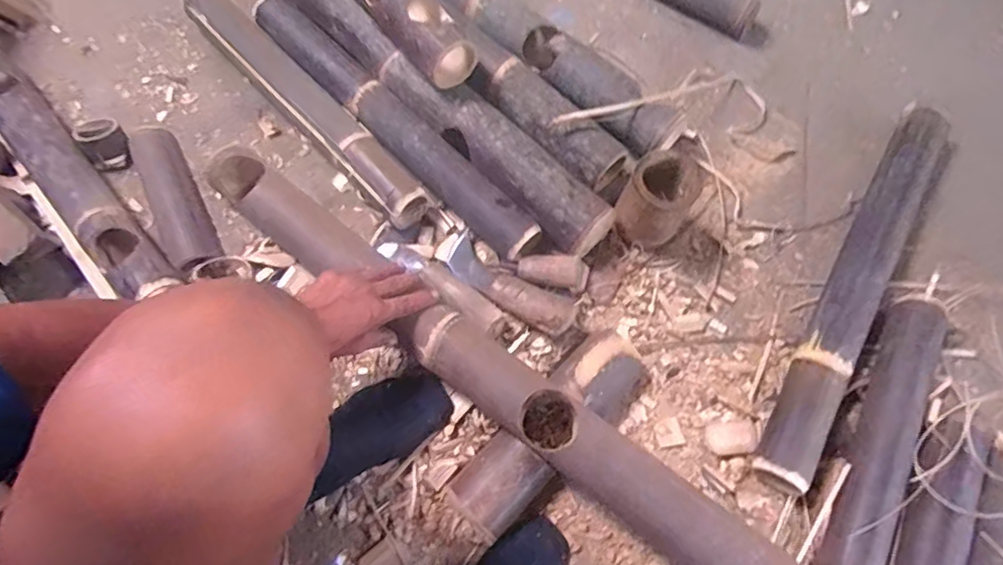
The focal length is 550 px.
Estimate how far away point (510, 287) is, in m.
0.707
